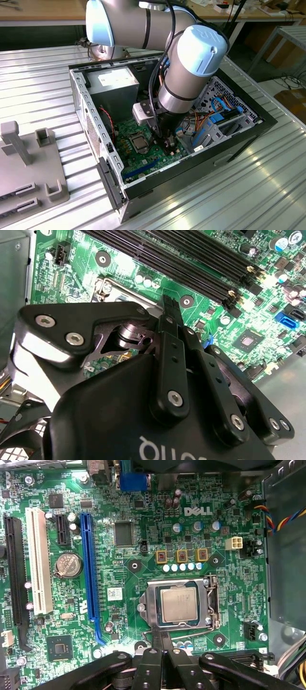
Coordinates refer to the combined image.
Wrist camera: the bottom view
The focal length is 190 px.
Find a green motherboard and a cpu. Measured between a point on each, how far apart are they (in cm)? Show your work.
Green motherboard: pixel (119, 579), depth ≈ 17.2 cm
Cpu: pixel (179, 605), depth ≈ 17.1 cm
Difference in the image plane ≈ 5.9 cm
Depth difference = 17.2 − 17.1 = 0.1 cm
Straight-line distance = √(difference in the image plane² + depth difference²) = √(5.9² + 0.1²) = 5.9 cm
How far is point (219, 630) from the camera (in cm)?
18.0
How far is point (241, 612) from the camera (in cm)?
18.1
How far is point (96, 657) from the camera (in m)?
0.17
